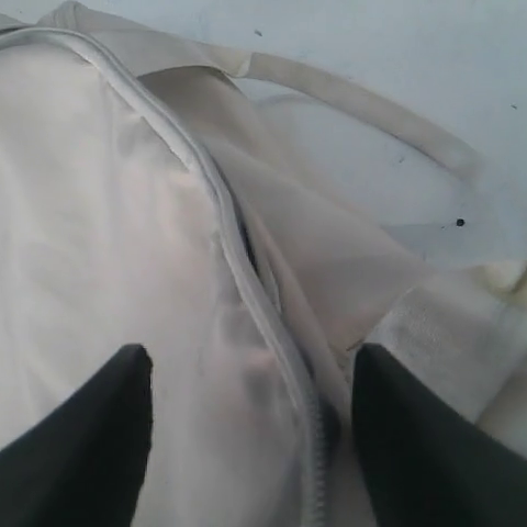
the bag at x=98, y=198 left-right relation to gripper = left
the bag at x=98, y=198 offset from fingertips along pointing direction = 14.0 cm
